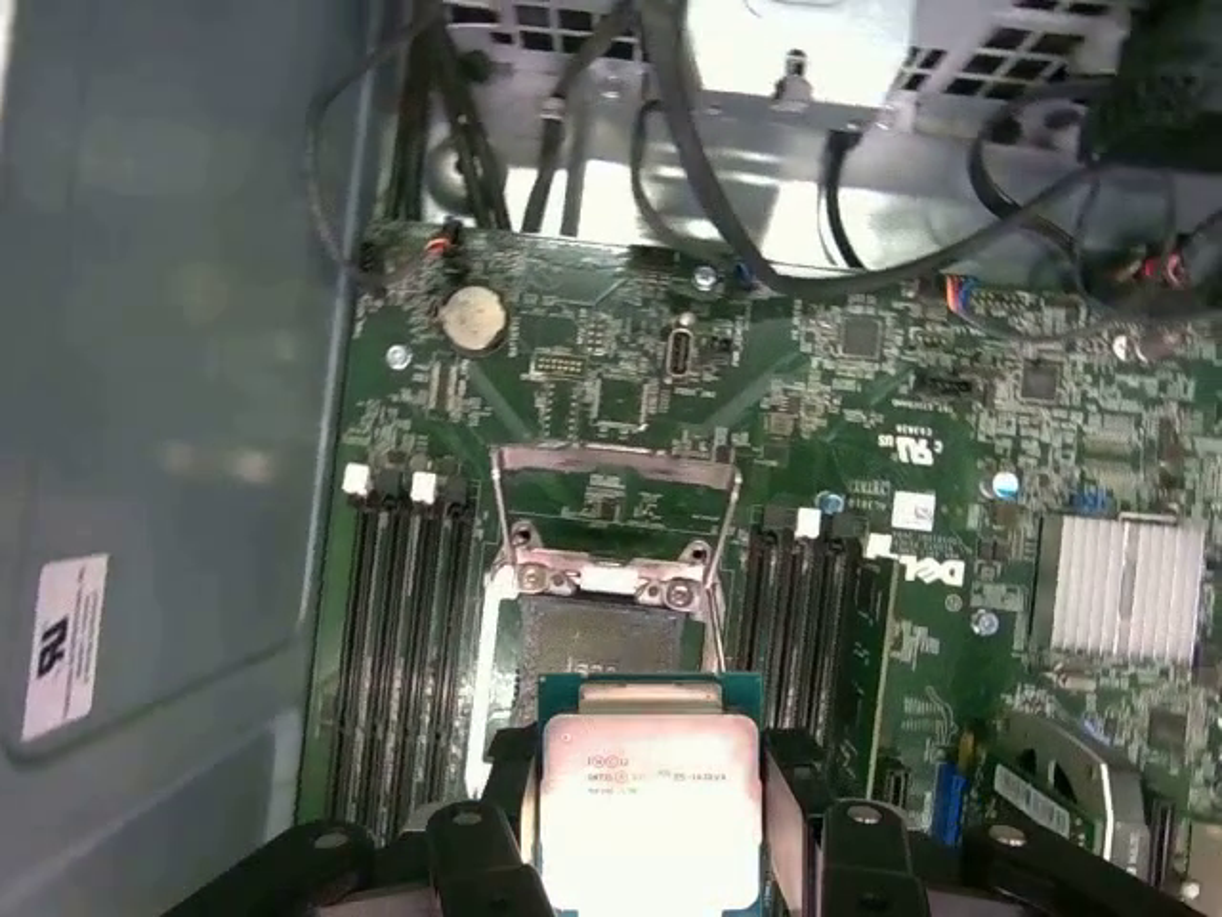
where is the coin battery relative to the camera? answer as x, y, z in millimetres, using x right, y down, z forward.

-44, -47, 238

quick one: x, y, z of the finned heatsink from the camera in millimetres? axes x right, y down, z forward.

159, 39, 231

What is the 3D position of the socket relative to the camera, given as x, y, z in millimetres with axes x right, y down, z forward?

-3, 54, 237

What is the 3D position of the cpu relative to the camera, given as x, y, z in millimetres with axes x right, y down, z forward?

7, 61, 142

